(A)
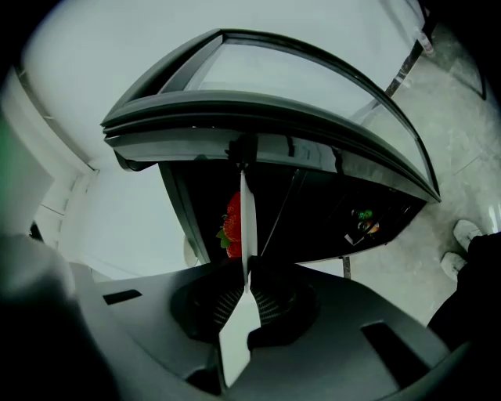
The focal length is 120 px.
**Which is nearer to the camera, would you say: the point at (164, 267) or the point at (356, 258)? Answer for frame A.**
That's the point at (164, 267).

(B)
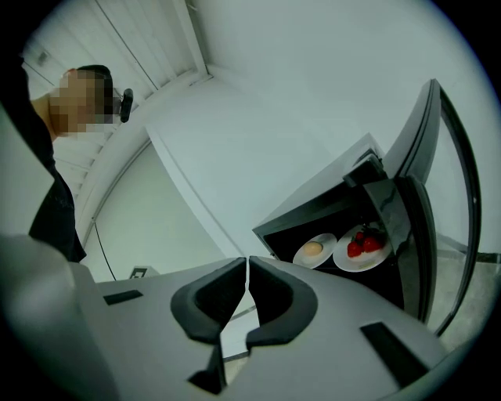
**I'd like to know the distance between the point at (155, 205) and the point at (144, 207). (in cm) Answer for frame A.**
Close to 10.2cm.

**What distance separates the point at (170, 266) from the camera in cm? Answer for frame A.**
Somewhere near 63.1cm.

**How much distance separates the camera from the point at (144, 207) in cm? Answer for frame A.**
Looks like 75.0cm.

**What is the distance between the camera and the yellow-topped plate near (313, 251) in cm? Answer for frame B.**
That's 31.1cm.

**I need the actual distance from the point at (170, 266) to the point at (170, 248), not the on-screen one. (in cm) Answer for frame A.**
roughly 12.6cm

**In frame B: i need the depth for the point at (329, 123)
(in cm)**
61.2cm or so.

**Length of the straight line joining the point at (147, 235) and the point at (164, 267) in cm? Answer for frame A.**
They're about 27.1cm apart.

